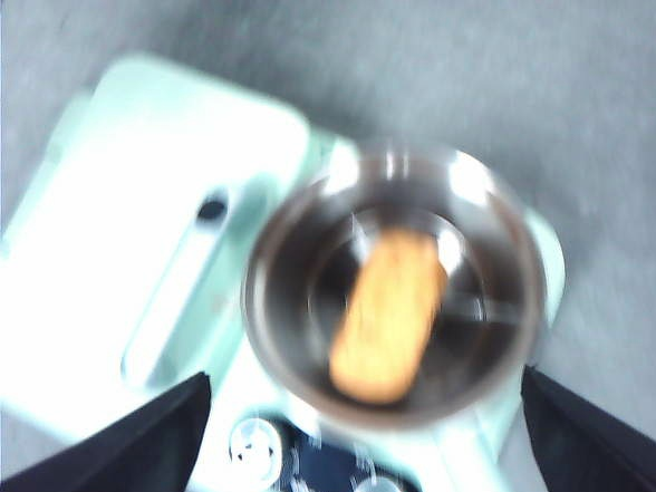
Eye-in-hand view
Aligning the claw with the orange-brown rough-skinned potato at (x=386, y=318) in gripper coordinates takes 1.0 cm to the right and 4.4 cm down.
